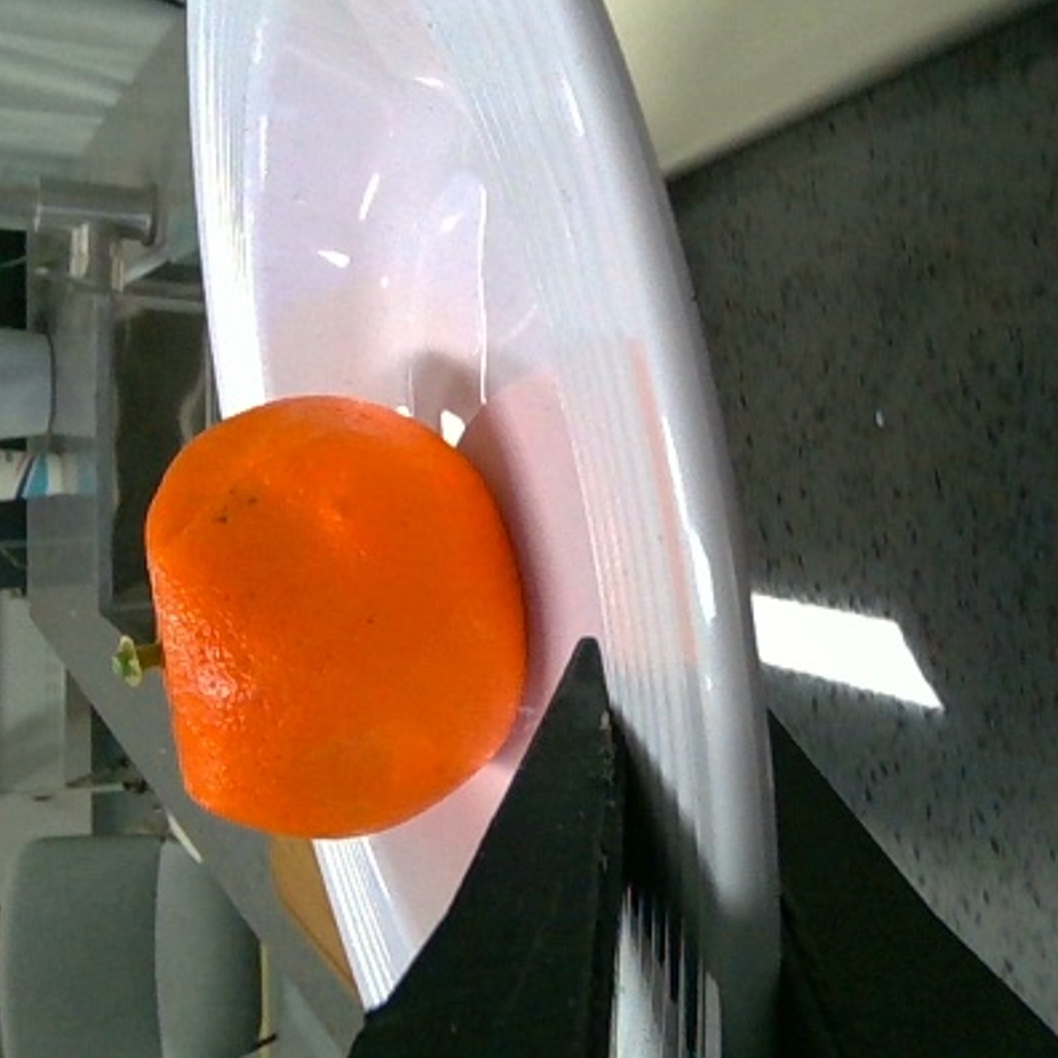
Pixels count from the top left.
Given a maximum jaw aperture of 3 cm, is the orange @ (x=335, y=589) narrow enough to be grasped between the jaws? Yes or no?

No.

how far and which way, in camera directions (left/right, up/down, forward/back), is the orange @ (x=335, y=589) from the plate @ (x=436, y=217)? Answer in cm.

1.2 cm left, 5.5 cm down and 2.5 cm back.

